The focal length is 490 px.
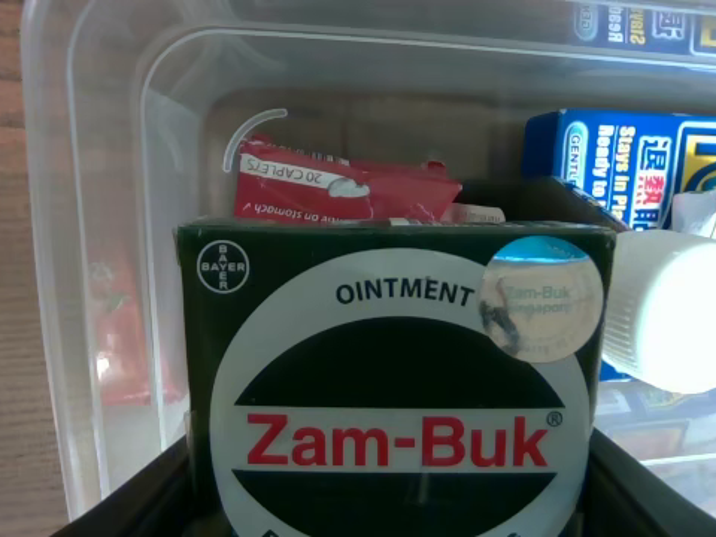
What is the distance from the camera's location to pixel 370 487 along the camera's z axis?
0.072 meters

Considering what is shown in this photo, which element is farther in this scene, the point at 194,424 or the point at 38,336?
the point at 38,336

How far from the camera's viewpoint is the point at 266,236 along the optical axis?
2.65 inches

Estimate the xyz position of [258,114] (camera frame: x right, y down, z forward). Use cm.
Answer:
(-3.5, -5.5, 17.5)

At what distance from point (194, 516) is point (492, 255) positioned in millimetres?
59

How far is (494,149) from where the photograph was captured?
189mm

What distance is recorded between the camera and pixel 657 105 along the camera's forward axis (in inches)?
7.15

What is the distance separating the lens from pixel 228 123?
175mm

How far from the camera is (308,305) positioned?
0.069 metres

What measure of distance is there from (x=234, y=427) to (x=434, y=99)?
0.148 meters

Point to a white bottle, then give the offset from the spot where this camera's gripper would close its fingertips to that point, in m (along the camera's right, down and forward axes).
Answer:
(680, 312), offset (0.055, -0.026, -0.011)

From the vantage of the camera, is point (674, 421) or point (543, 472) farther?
point (674, 421)

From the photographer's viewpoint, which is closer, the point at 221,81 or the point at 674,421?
the point at 221,81

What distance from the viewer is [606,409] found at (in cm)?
19.1

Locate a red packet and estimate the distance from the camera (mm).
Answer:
[343,182], 145 mm

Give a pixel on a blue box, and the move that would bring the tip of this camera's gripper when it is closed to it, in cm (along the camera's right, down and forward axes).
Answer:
[704, 157], offset (11.9, -7.3, 6.9)

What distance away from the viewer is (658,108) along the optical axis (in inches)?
7.16

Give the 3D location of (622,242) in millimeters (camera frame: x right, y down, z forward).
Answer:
(54, -5, 96)
